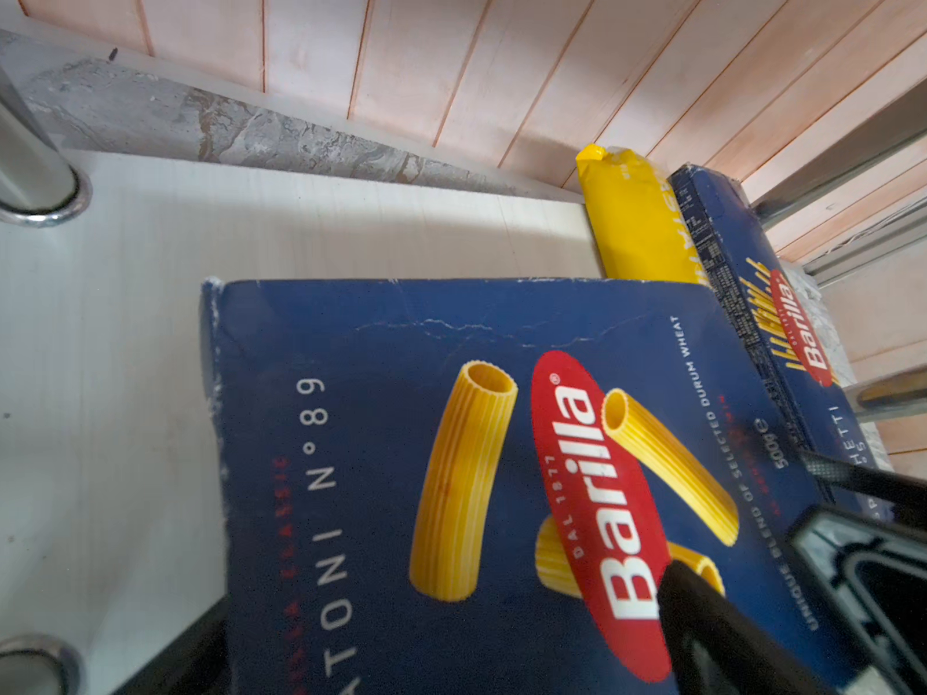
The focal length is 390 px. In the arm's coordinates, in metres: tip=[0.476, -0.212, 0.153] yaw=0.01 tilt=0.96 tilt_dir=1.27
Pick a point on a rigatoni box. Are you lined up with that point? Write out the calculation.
Rigatoni box: pixel (465, 480)
Going straight down, the gripper lands at: (464, 584)
Gap right in the image ≈ -0.003 m
Gap up in the image ≈ 0.021 m
Image right, in the arm's axes = (cos(yaw), sin(yaw)) = (cos(0.01), sin(0.01)) = (1.000, 0.010)
Image up, in the arm's axes = (-sin(yaw), cos(yaw)) = (-0.010, 1.000)
Move = gap right × image right + gap up × image up = -0.003 × (1.000, 0.010) + 0.021 × (-0.010, 1.000) = (-0.003, 0.021) m
Goal = tip + move = (0.476, -0.212) + (-0.003, 0.021) = (0.473, -0.191) m
Distance to move = √((-0.003)² + 0.021²) = 0.021 m
Lined up (within 0.02 m)? 0.021 ≥ 0.02, so no
